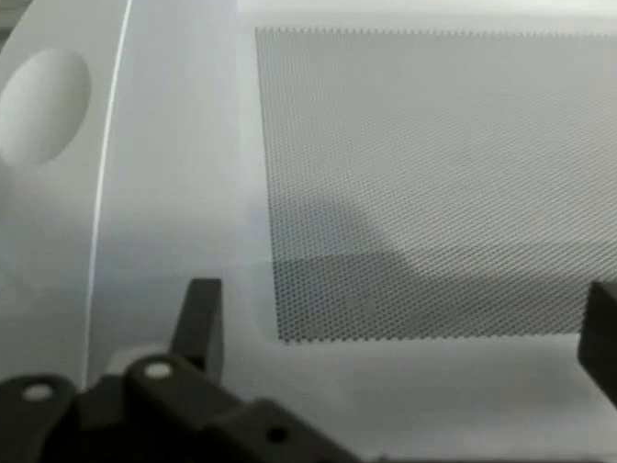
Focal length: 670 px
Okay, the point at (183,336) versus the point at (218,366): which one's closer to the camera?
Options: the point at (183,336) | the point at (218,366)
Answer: the point at (183,336)
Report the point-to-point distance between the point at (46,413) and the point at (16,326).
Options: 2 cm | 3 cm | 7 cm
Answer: 7 cm
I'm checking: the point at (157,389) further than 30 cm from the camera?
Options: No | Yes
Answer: No
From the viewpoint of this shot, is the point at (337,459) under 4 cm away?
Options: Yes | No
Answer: No
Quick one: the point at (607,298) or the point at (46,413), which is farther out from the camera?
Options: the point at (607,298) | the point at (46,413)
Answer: the point at (607,298)
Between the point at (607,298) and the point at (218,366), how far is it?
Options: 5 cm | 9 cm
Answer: 9 cm
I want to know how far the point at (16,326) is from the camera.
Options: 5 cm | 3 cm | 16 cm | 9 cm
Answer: 16 cm
